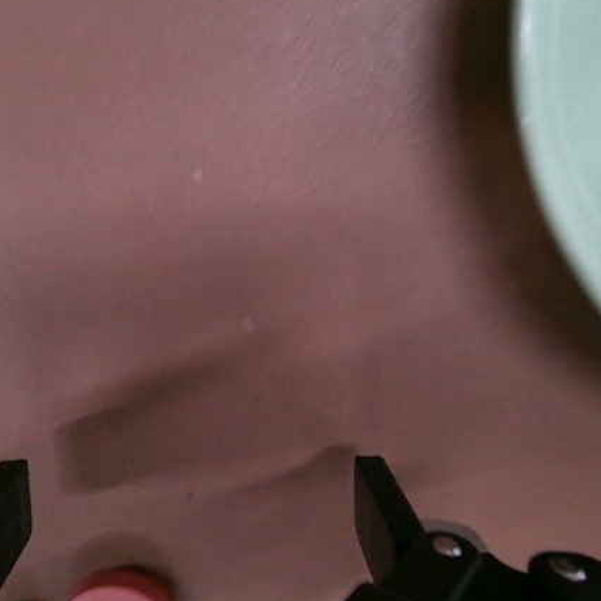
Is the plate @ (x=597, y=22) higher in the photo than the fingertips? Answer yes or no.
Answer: yes
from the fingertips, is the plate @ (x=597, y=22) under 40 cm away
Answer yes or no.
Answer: yes
